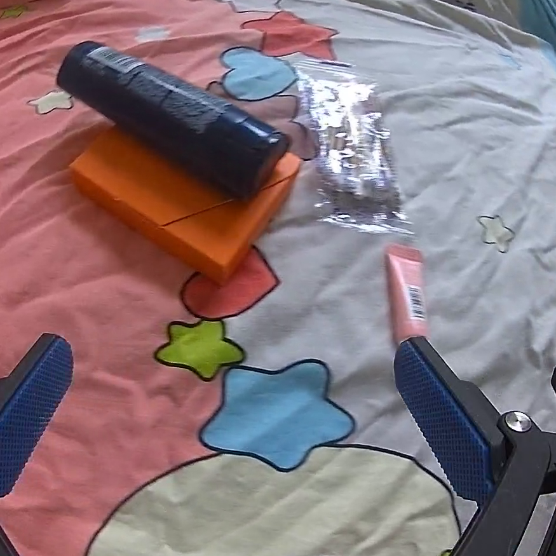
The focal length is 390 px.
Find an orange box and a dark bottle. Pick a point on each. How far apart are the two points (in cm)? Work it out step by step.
Orange box: at (196, 223), depth ≈ 18.0 cm
Dark bottle: at (200, 131), depth ≈ 17.2 cm
Gap across the image ≈ 4.1 cm
Depth gap = 18.0 - 17.2 = 0.8 cm
Distance = √(gap across the image² + depth gap²) = √(4.1² + 0.8²) = 4.2 cm
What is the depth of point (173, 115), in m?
0.175
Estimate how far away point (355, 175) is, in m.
0.219
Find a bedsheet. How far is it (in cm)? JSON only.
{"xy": [232, 458], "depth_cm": 15.1}
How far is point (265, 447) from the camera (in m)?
0.155
